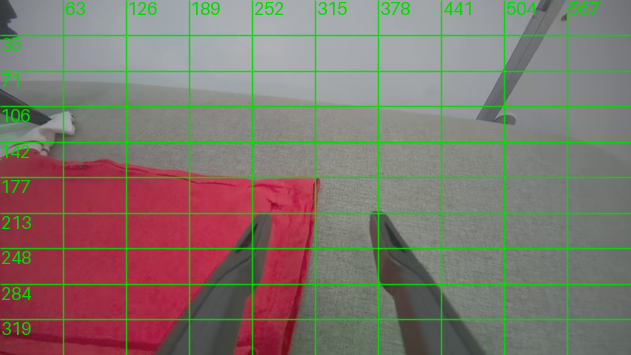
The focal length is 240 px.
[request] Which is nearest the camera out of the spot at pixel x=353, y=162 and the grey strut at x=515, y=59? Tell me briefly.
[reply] The spot at pixel x=353, y=162.
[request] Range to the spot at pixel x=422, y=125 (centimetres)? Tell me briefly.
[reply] Depth: 29.3 centimeters.
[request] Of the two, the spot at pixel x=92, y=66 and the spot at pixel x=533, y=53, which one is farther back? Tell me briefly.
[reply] My answer is the spot at pixel x=92, y=66.
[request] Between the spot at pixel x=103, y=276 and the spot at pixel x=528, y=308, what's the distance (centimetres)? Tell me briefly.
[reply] It's about 28.5 centimeters.
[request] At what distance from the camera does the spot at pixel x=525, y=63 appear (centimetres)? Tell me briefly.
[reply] 41.7 centimeters or so.
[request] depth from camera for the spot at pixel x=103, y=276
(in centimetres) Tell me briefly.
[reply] About 15.9 centimeters from the camera.
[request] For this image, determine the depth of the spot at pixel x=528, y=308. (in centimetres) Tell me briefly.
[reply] About 15.4 centimeters.
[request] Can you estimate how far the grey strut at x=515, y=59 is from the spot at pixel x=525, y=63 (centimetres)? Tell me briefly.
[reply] That's roughly 2.2 centimeters.
